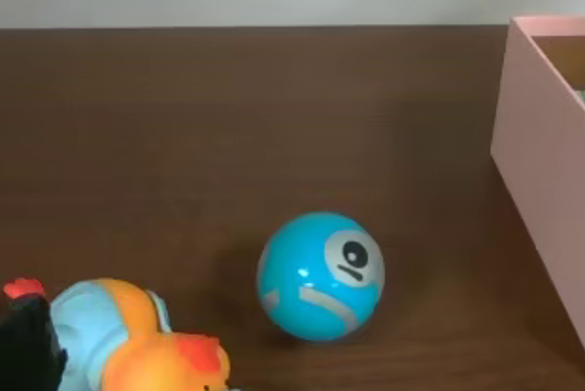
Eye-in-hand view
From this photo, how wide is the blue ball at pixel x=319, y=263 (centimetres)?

Approximately 5.5 centimeters

